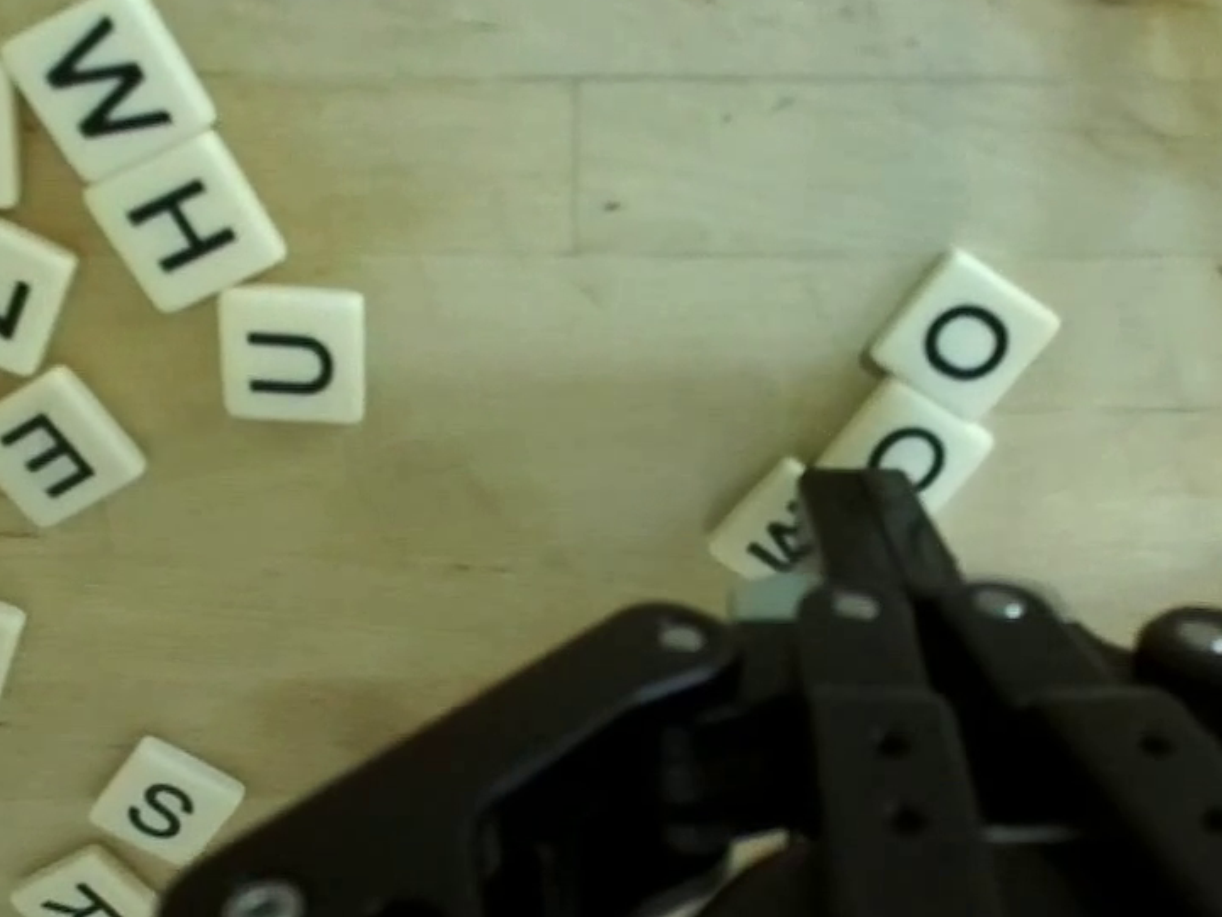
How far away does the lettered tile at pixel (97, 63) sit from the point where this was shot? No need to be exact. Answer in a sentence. From the viewpoint of this photo, the lettered tile at pixel (97, 63) is 15 centimeters away.
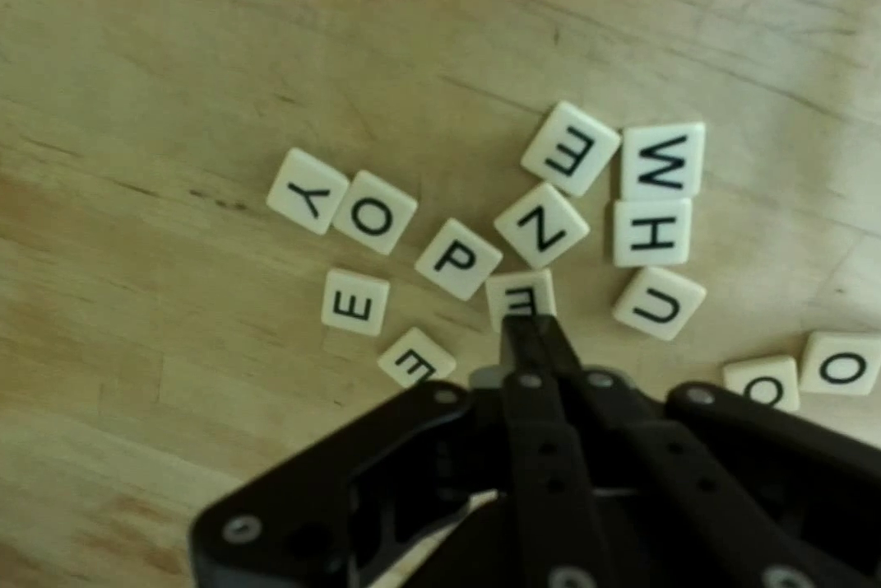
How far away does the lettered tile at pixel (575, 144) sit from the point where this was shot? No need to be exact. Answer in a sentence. From the viewpoint of this photo, the lettered tile at pixel (575, 144) is 15 centimeters away.
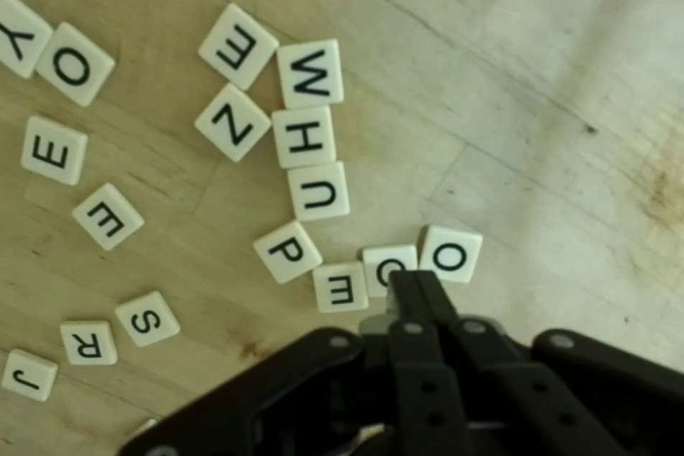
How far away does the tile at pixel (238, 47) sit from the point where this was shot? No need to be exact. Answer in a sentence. From the viewpoint of this photo, the tile at pixel (238, 47) is 16 centimeters away.
